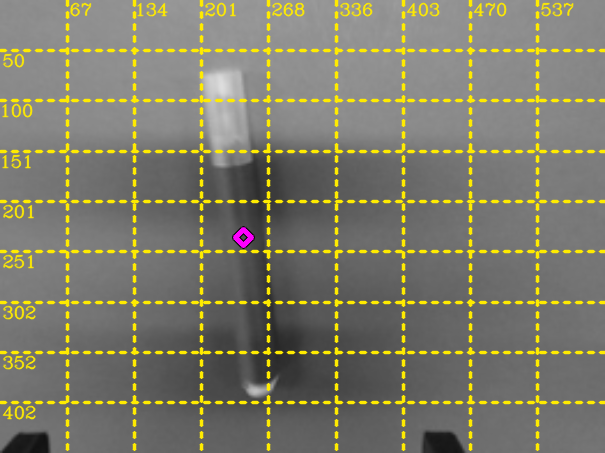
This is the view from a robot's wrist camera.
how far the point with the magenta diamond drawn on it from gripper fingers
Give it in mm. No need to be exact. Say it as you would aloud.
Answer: Ninety-five millimetres.
